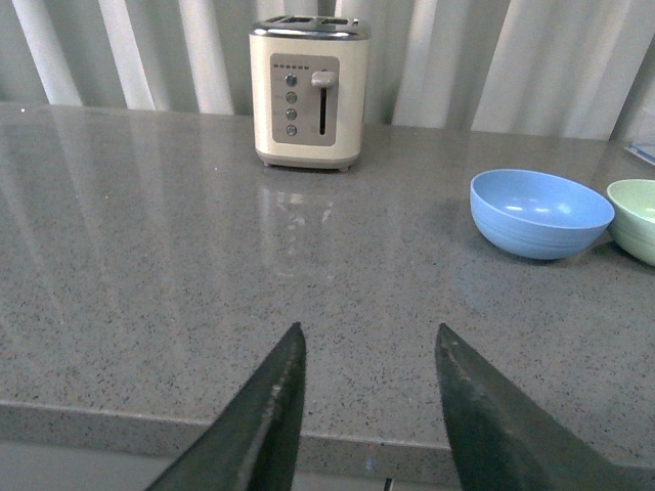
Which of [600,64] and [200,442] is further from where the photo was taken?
[600,64]

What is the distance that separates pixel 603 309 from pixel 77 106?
0.977 m

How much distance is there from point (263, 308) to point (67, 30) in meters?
0.787

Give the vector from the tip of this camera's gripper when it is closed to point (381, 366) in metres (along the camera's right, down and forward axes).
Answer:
(0.028, 0.058, 0.179)

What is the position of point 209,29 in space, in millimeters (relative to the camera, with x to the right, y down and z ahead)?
(-214, -404, 735)

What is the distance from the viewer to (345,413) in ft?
0.818

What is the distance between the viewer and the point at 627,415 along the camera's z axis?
25.5 centimetres

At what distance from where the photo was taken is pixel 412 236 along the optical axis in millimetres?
432

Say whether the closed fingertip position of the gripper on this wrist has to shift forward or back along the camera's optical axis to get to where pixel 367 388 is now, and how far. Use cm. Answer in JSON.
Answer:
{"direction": "forward", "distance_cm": 16.4}

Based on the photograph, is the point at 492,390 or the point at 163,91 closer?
the point at 492,390

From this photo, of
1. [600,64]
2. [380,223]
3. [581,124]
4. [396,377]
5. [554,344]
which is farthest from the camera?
[581,124]

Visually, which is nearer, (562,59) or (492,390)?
(492,390)

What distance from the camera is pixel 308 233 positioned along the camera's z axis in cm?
43.1

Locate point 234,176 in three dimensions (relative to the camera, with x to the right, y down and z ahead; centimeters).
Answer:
(-12.6, -10.3, 55.8)

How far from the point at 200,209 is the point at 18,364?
24.4 cm

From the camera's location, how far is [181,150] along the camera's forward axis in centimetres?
64.1

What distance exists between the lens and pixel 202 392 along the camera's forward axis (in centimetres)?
25.9

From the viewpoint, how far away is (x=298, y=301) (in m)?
0.337

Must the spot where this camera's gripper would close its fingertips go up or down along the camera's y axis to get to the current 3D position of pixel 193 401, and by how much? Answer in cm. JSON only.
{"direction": "down", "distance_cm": 7.2}

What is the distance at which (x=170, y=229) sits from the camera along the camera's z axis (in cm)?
42.9

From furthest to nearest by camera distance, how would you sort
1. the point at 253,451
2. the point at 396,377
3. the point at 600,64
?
the point at 600,64
the point at 396,377
the point at 253,451

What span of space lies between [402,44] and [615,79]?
381 millimetres

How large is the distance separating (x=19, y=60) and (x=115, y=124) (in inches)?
10.94

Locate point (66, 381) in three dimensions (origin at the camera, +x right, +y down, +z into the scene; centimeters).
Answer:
(-16.9, 8.4, 26.2)

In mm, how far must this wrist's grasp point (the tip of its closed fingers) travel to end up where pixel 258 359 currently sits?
197

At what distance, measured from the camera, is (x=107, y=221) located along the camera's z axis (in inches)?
17.32

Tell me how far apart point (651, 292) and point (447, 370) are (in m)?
0.382
